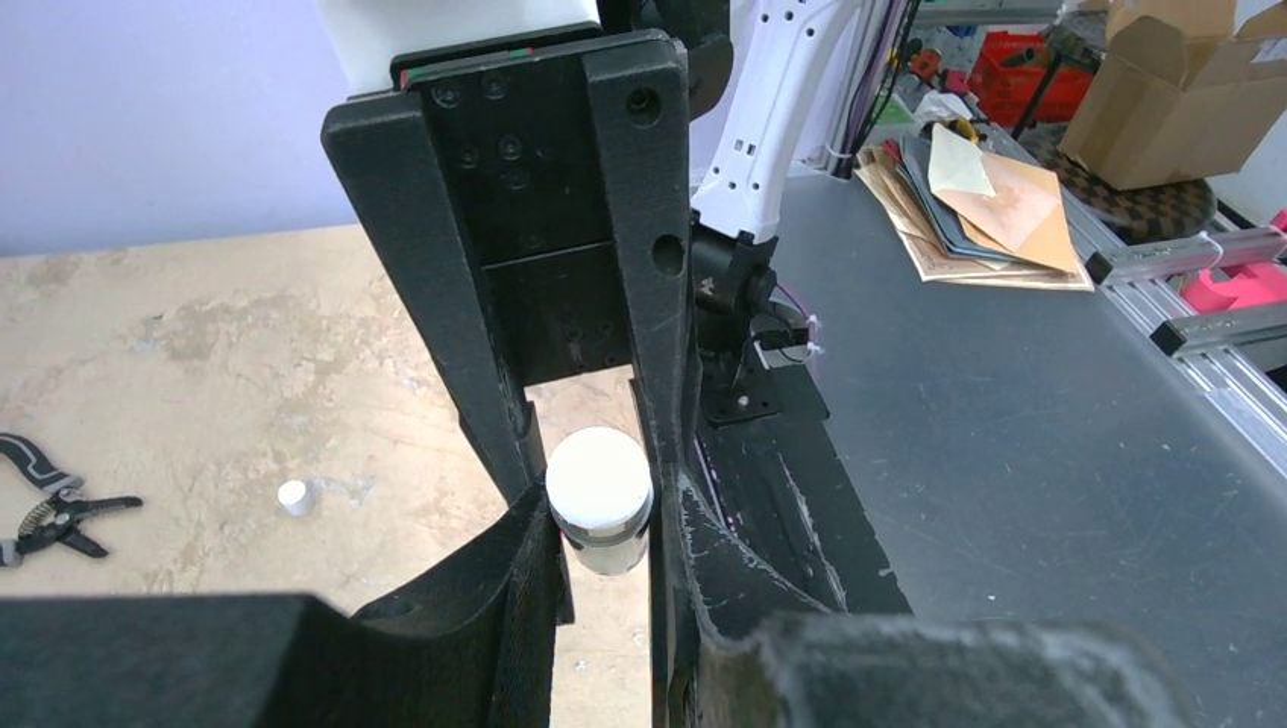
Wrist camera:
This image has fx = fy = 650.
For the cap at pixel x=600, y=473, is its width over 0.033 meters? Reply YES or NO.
NO

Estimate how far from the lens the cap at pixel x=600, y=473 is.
The depth is 11.0 centimeters.

